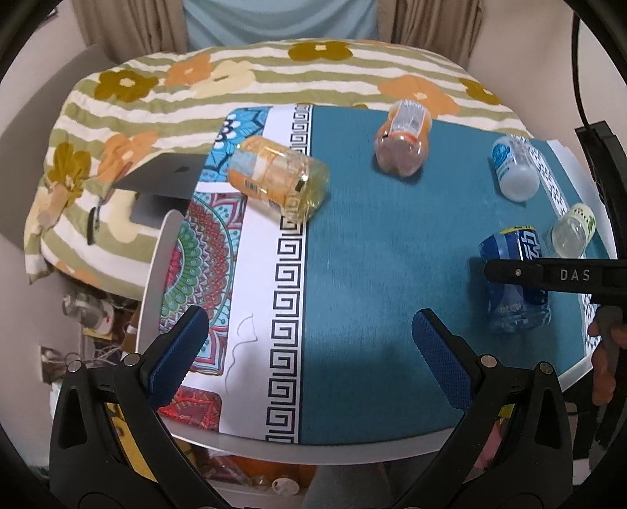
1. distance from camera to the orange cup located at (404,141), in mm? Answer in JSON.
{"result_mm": 207}
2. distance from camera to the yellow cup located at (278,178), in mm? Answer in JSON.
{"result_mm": 188}
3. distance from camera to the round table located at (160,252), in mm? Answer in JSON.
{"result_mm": 181}
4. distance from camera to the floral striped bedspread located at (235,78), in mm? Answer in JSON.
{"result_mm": 693}
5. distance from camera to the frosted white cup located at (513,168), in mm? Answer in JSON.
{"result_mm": 204}
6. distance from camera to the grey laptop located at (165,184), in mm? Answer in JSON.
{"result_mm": 398}
